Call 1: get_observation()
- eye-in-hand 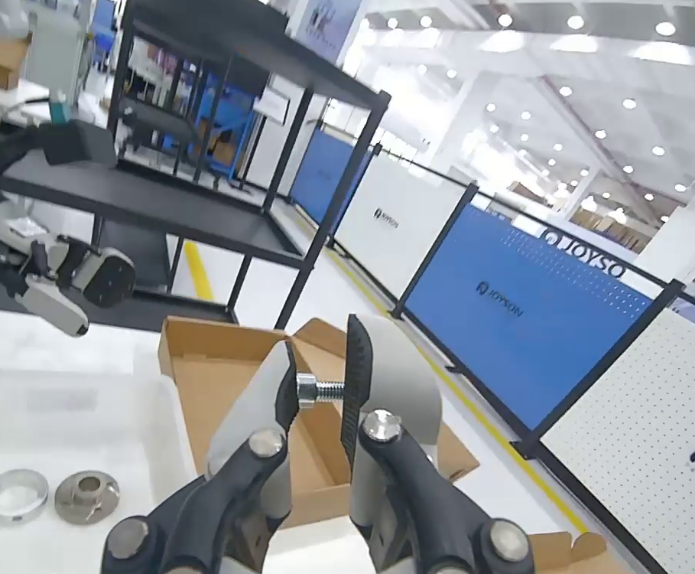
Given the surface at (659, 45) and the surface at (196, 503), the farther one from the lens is the surface at (659, 45).
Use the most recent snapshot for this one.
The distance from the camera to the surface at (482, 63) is 452.8 centimeters.
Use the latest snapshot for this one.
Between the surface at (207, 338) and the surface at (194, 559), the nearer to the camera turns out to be the surface at (194, 559).
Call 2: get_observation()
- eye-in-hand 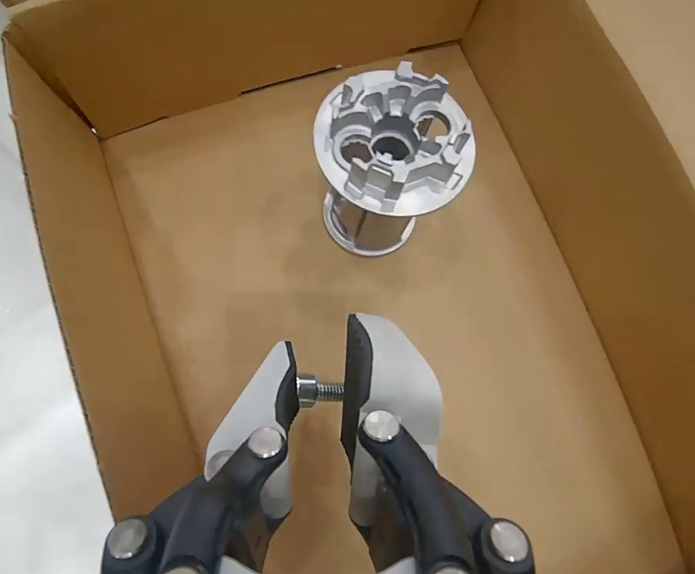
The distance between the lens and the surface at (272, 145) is 19.6 centimeters.
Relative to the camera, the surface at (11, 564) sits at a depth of 13.2 centimeters.
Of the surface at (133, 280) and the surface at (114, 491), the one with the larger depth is the surface at (133, 280).
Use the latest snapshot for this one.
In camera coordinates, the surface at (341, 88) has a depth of 13.3 centimeters.
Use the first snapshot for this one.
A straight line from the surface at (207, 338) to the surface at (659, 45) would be 487.1 centimeters long.
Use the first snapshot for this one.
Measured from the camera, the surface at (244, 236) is 72.3 centimeters away.
